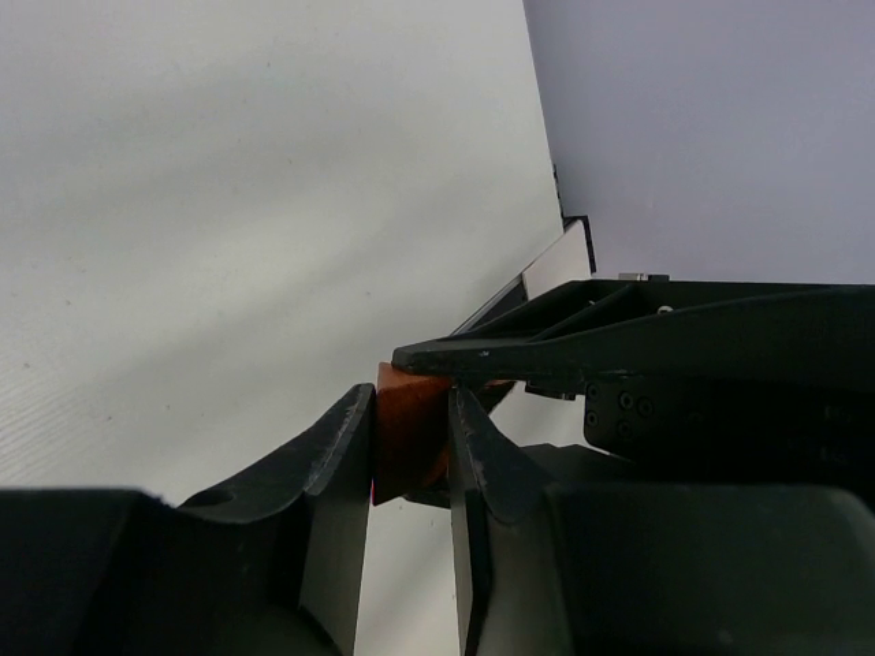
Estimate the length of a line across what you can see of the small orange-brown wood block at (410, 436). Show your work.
True span ≈ 3.1 cm
Edges: (409, 489), (413, 375)
Apparent span = √((413 - 409)² + (489 - 375)²) = 114 px
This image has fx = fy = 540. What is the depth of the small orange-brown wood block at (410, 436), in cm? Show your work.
Depth = focal length · true span / apparent span = 540 · 3.1 / 114 = 14.7 cm
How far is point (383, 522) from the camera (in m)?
0.516
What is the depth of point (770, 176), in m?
0.622
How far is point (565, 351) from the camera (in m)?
0.132
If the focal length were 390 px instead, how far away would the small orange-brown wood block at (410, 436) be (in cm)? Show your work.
Depth = focal length · true span / apparent span = 390 · 3.1 / 114 = 10.6 cm
